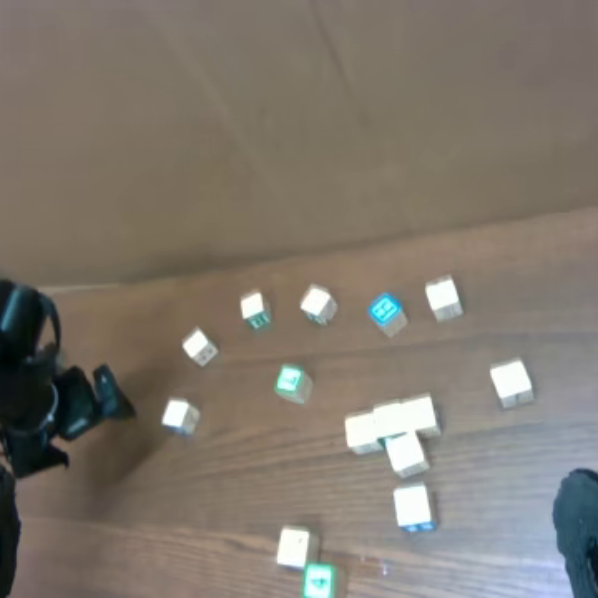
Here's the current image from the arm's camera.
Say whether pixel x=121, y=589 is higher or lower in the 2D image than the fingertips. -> In the 2D image, pixel x=121, y=589 appears lower than the fingertips.
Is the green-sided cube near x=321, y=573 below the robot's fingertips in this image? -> Yes.
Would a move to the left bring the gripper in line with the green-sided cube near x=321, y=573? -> no
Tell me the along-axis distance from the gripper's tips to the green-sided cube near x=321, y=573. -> Still 10.5 in.
